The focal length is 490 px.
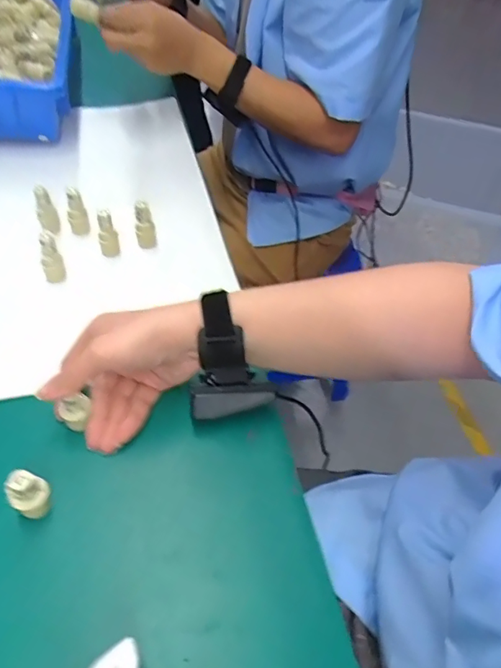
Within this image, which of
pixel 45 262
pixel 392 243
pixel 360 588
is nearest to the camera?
pixel 360 588

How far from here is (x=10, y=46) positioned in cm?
65.0

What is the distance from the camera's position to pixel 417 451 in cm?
85.6

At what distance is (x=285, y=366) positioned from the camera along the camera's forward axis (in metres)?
0.380

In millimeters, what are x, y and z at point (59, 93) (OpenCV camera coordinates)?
(-231, -291, 608)

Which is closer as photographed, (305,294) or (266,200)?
(305,294)

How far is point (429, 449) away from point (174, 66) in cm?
71.2

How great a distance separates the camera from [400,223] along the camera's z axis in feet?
4.979

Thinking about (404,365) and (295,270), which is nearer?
(404,365)

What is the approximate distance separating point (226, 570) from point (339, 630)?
0.274 ft

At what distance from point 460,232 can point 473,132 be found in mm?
290

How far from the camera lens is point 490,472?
0.455 m

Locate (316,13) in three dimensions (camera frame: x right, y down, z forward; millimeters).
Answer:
(78, -377, 586)

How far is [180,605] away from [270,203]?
65.6cm

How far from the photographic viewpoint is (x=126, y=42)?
0.614 m

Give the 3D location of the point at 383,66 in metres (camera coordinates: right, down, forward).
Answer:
(0.178, -0.357, 0.661)

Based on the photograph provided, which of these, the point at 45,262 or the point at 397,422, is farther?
the point at 397,422

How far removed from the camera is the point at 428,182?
1.676 m

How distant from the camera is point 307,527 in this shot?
36.2 centimetres

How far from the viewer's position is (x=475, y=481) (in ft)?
1.467

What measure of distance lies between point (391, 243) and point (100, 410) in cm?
135.2

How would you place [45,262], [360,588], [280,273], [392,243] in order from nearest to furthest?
[360,588], [45,262], [280,273], [392,243]

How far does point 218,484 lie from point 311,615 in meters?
0.112
